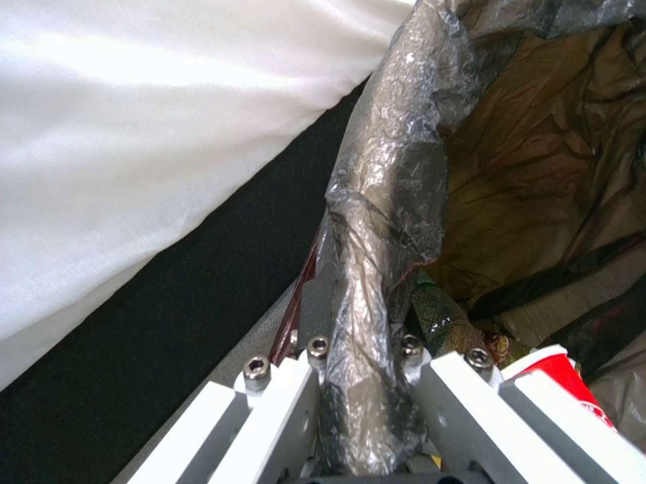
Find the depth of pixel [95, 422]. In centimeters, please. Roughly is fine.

Around 31 cm

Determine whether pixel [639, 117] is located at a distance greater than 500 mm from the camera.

No

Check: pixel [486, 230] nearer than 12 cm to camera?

No

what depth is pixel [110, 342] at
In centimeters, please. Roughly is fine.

Around 29 cm

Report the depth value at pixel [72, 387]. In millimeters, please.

Around 289 mm

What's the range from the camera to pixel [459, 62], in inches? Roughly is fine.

Around 6 in

